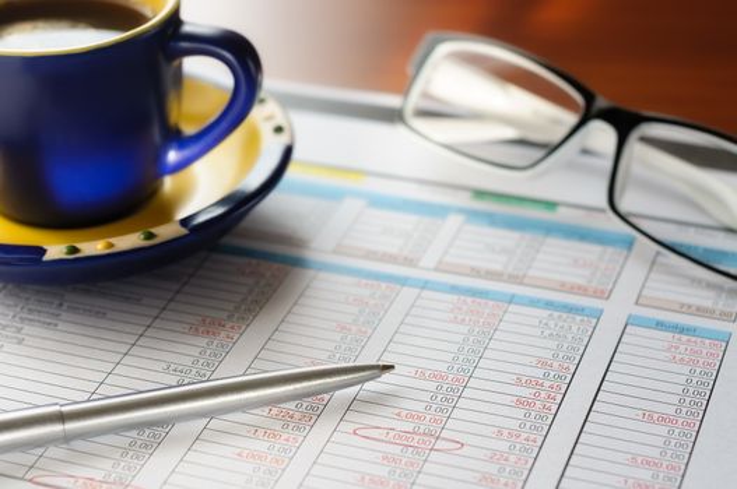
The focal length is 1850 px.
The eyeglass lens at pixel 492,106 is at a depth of 55 centimeters.
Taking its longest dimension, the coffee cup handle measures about 4 centimeters.
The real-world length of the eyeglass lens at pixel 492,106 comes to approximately 5 centimeters.
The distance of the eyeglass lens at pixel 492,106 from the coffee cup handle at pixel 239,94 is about 10 centimeters.
